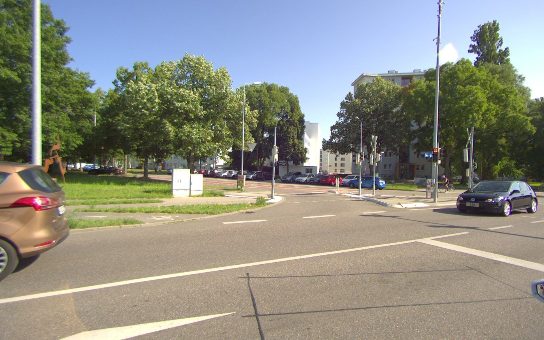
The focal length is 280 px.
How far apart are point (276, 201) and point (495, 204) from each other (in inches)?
374

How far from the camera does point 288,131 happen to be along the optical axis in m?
65.2

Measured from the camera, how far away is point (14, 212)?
11.8ft

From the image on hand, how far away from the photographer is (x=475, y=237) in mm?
6781

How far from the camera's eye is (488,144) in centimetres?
3941

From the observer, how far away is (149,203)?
463 inches

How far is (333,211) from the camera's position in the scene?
10.8m

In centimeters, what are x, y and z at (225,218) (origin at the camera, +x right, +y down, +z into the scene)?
(-150, 139, 865)

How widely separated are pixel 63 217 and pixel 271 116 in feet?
194

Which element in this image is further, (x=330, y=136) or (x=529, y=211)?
(x=330, y=136)

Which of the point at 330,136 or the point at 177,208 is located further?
the point at 330,136

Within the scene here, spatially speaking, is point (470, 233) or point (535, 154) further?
point (535, 154)

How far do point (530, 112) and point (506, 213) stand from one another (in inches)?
1355

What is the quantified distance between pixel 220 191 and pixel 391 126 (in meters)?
35.4

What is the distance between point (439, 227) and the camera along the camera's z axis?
8.00 metres

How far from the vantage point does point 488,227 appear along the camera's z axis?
8145 millimetres

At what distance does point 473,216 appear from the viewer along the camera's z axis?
10373 millimetres

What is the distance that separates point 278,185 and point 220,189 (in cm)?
1121

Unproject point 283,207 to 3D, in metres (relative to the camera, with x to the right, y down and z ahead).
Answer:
(0.38, 1.44, 11.72)

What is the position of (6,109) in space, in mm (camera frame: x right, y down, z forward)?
(-27879, -6290, 29032)

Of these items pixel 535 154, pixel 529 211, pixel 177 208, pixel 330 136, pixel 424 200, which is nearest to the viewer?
pixel 177 208

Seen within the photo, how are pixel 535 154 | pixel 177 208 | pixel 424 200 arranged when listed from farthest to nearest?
pixel 535 154 → pixel 424 200 → pixel 177 208

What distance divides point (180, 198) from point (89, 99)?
94.0ft
